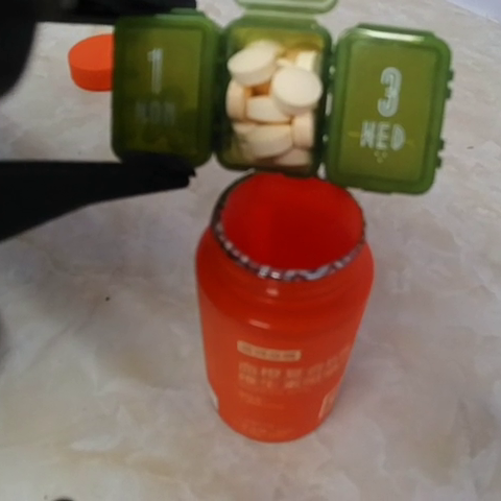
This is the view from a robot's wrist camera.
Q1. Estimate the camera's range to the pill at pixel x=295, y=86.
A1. Roughly 12.7cm.

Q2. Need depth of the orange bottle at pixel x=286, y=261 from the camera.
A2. Its depth is about 13.6cm.

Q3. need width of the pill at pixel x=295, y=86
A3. About 1.2cm, judging by the image.

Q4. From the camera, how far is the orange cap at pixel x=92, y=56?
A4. That's 33.6cm.

